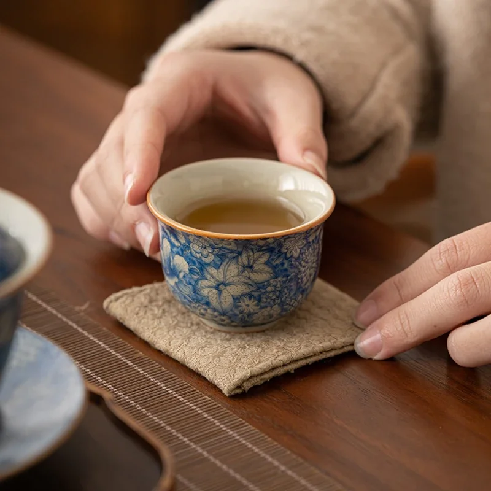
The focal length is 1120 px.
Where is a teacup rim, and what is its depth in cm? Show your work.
Position in the image: (242, 236)
Opposite edges: (146, 205), (334, 207)
Size in the image = sqrt((334 - 146)**2 + (207 - 205)**2) = 188 px
Physical size ~ 6.9 cm
Distance = focal length * physical size / size in the image = 1120 * 6.9 / 188 = 41.1 cm
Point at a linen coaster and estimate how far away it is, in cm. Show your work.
Position in the image: (240, 349)
Opposite edges: (105, 310), (352, 342)
Size in the image = sqrt((352 - 105)**2 + (342 - 310)**2) = 249 px
Physical size ~ 9.6 cm
Distance = focal length * physical size / size in the image = 1120 * 9.6 / 249 = 43.2 cm
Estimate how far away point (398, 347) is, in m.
0.423
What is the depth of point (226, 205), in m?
0.449
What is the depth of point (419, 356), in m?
0.430
